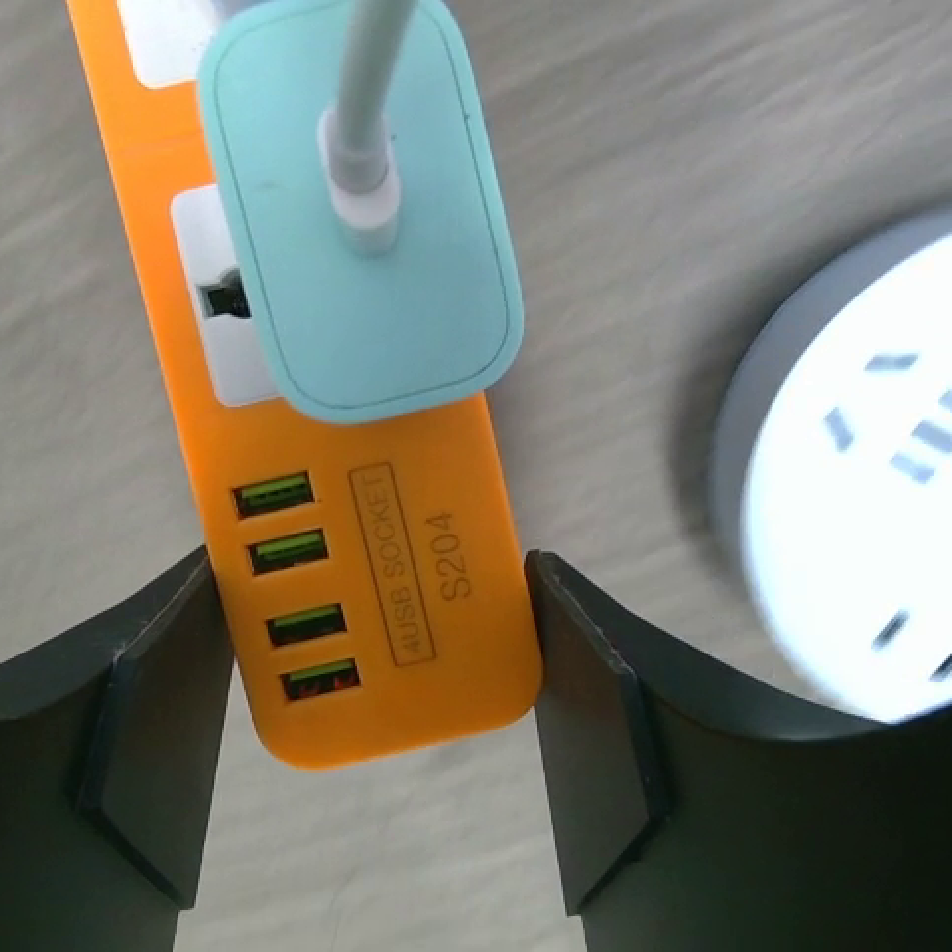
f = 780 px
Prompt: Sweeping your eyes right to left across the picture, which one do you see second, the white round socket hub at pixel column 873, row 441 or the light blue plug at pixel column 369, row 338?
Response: the light blue plug

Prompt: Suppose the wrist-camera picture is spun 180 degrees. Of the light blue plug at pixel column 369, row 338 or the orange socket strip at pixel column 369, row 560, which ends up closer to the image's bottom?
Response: the light blue plug

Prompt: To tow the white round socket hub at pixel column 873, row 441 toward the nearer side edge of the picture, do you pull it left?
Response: no

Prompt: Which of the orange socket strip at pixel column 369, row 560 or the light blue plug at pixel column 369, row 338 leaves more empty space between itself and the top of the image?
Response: the orange socket strip

